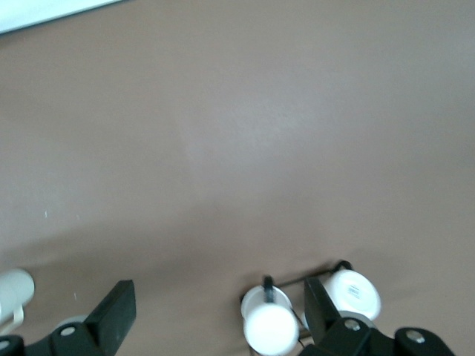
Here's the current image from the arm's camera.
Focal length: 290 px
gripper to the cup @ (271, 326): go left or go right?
right
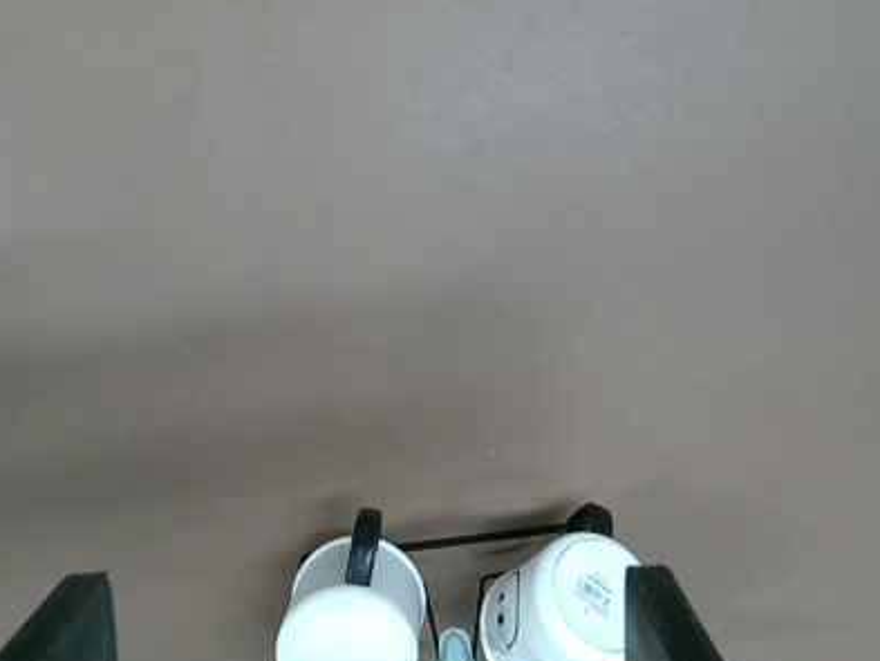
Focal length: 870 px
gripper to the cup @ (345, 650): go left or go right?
left
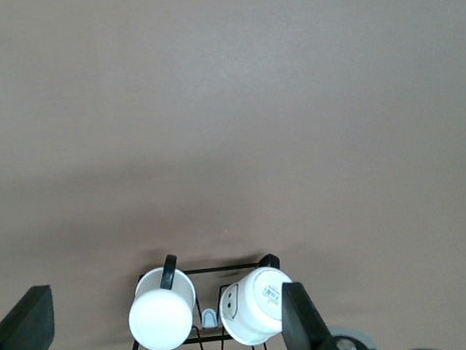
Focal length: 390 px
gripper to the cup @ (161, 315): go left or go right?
left
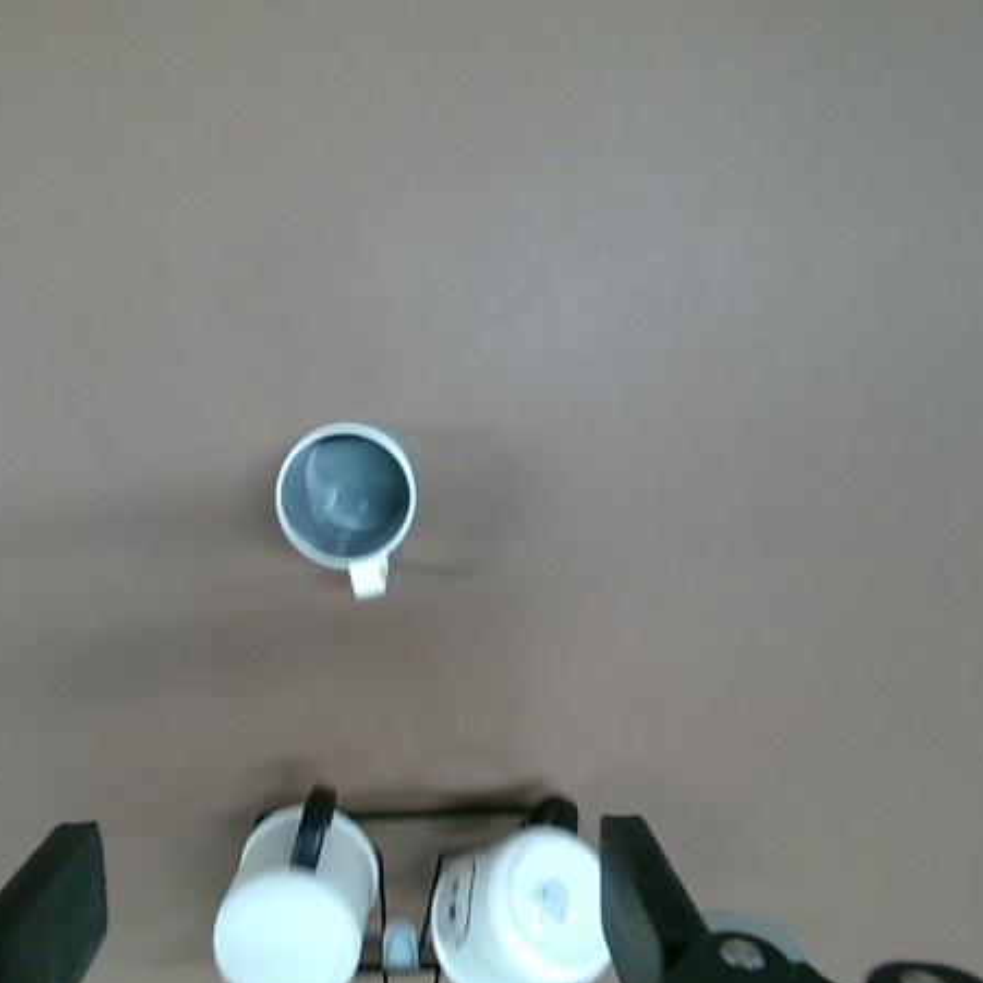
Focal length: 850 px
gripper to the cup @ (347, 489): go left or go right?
left
